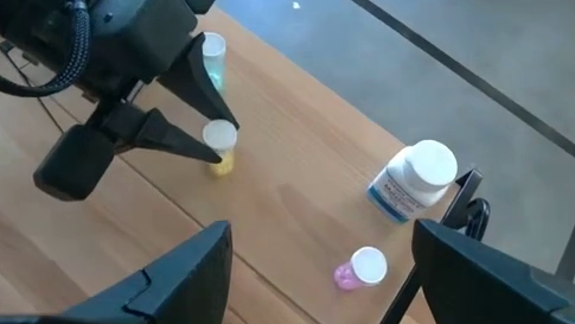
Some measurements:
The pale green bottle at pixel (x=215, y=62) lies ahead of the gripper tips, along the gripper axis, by 255 mm.
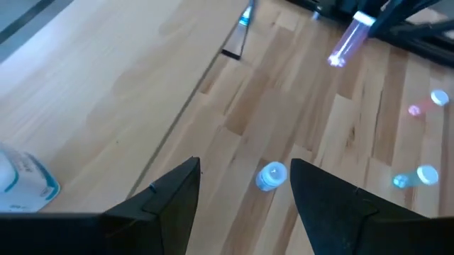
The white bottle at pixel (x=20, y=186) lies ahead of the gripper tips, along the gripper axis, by 37 mm.
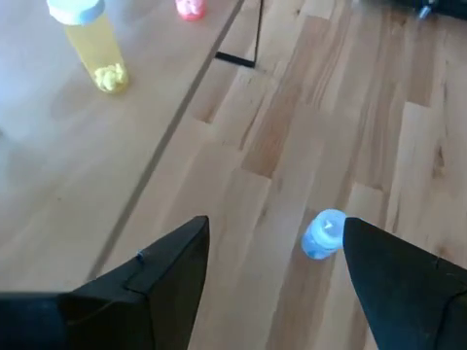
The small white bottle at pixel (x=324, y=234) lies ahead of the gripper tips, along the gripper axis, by 139 mm.
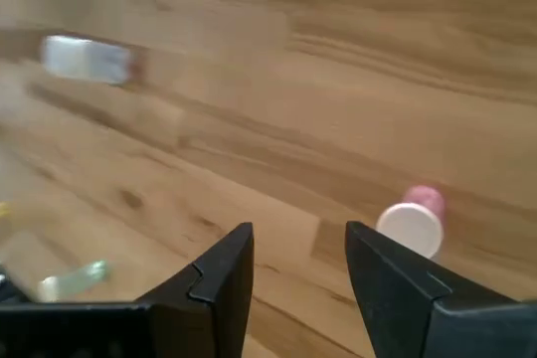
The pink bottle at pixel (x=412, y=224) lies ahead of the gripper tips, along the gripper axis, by 34 mm.
